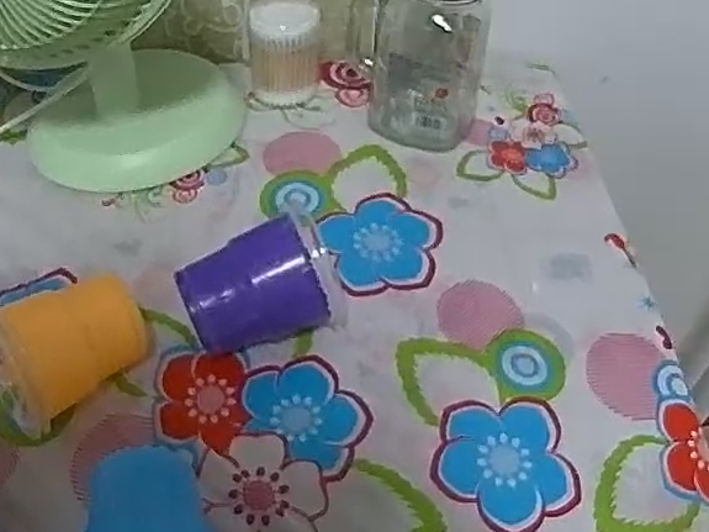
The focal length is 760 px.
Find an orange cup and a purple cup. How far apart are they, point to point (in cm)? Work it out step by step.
Orange cup: pixel (56, 343), depth ≈ 37.4 cm
Purple cup: pixel (262, 288), depth ≈ 40.6 cm
Difference in the image plane ≈ 10.9 cm
Depth difference = 40.6 - 37.4 = 3.2 cm
Total distance = √(difference in the image plane² + depth difference²) = √(10.9² + 3.2²) = 11.4 cm
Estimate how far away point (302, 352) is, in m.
0.45
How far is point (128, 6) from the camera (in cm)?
40.6
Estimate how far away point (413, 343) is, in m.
0.45
